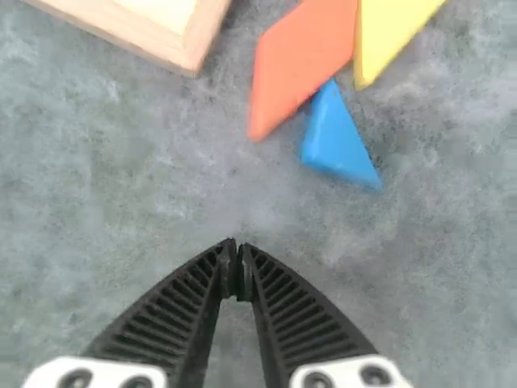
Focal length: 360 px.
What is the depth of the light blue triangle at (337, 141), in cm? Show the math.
True span ≈ 2.4 cm
Edge pixels: (301, 158), (358, 132)
Span in the image = sqrt((358 - 301)^2 + (158 - 132)^2) = 63 px
Distance = focal length * true span / span in the image = 360 * 2.4 / 63 = 13.7 cm
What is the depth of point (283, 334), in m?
0.09
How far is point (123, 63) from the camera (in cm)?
12.1
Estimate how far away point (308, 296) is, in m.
0.10
